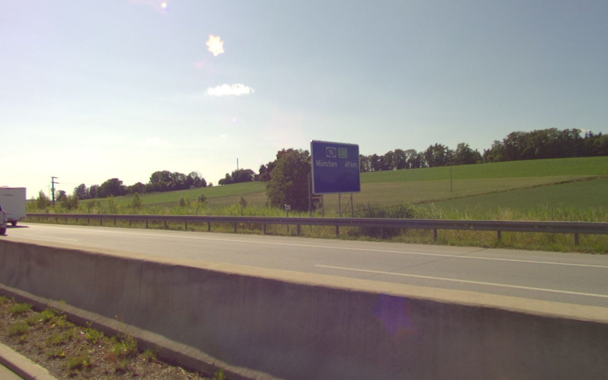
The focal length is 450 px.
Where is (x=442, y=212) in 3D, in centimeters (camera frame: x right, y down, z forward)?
(632, 99, 2091)

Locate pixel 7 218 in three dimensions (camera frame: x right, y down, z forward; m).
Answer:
(-12.06, 1.12, 17.74)

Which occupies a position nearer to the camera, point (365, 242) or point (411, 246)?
point (411, 246)

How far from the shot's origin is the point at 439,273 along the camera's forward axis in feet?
28.2

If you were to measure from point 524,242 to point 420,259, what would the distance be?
619 centimetres

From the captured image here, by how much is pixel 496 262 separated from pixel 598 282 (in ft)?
8.71

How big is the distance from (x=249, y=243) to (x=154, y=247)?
333 centimetres

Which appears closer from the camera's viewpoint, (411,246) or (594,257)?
(594,257)

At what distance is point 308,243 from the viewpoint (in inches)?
620

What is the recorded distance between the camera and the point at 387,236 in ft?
59.1

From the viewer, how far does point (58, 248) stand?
1425 centimetres

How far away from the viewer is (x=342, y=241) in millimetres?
16576

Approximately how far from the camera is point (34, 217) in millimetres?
18680

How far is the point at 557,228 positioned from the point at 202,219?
16.0 m

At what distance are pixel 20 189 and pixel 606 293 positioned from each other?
107 ft

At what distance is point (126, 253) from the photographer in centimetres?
1280

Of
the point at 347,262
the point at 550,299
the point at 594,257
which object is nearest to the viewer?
the point at 550,299

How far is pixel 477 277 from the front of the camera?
8.06 meters

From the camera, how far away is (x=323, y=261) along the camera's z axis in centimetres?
1050

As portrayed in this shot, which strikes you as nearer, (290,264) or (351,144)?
(290,264)

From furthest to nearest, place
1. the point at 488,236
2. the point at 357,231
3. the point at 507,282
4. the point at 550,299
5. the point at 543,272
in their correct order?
the point at 357,231 → the point at 488,236 → the point at 543,272 → the point at 507,282 → the point at 550,299

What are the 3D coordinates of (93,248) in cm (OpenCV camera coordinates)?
(-683, 185, 1424)

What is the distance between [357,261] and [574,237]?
26.3 feet
